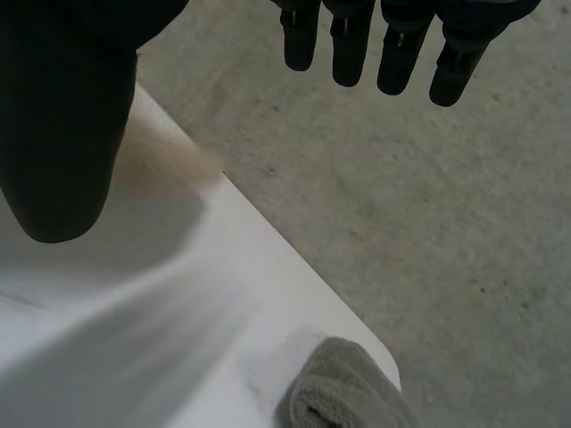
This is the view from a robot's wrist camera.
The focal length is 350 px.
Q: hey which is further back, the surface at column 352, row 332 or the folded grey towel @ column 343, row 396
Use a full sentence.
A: Checking the surface at column 352, row 332 against the folded grey towel @ column 343, row 396, the farther from the camera turns out to be the surface at column 352, row 332.
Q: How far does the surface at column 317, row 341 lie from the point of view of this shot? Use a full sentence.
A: The z-distance from the camera to the surface at column 317, row 341 is 48.5 centimetres.
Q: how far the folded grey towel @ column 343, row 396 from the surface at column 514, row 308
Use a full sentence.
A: Between the folded grey towel @ column 343, row 396 and the surface at column 514, row 308, the distance is 48.9 centimetres.
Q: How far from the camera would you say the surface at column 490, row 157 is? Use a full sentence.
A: Relative to the camera, the surface at column 490, row 157 sits at a depth of 60.1 centimetres.
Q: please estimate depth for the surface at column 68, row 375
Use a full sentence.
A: The surface at column 68, row 375 lies at roughly 21.5 centimetres from the camera.
